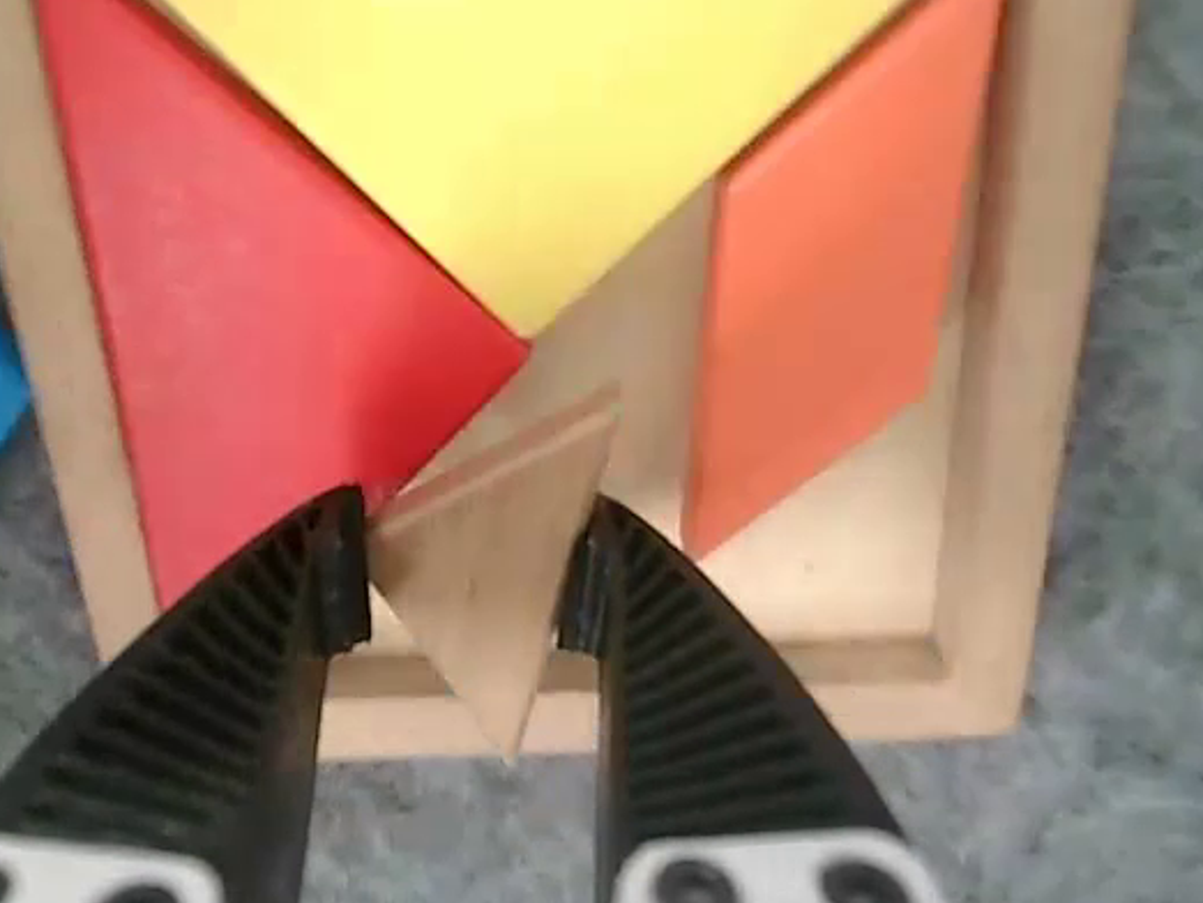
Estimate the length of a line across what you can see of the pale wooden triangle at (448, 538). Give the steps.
True size ≈ 2.5 cm
Opposite edges: (377, 517), (565, 573)
Size in pixels = √((565 - 377)² + (573 - 517)²) = 196 px
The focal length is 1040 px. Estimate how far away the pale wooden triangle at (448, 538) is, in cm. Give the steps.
Depth = focal length · true size / size in pixels = 1040 · 2.5 / 196 = 13.3 cm
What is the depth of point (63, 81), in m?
0.119
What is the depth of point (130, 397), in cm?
13.3
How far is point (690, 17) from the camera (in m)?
0.116
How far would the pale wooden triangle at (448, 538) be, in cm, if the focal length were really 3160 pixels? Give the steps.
Depth = focal length · true size / size in pixels = 3160 · 2.5 / 196 = 40.3 cm
